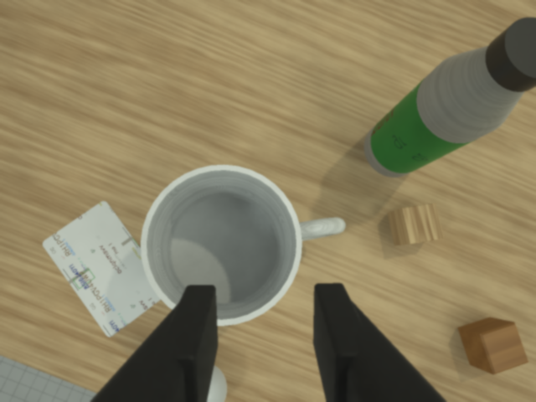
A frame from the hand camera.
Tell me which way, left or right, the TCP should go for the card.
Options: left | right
left

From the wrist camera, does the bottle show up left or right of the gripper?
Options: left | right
right

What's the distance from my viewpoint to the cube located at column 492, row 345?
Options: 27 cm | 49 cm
27 cm

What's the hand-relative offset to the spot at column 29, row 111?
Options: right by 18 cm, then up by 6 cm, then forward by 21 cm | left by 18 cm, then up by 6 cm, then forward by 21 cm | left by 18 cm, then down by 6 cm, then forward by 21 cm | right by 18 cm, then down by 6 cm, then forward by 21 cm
left by 18 cm, then up by 6 cm, then forward by 21 cm

